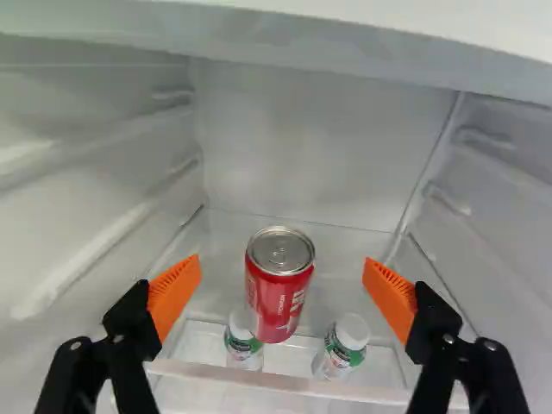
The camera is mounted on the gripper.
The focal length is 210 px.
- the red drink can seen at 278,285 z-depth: 0.15 m.
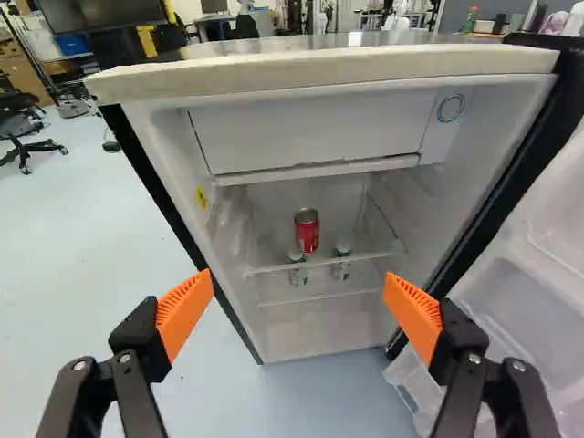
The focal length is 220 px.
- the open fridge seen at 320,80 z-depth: 0.20 m.
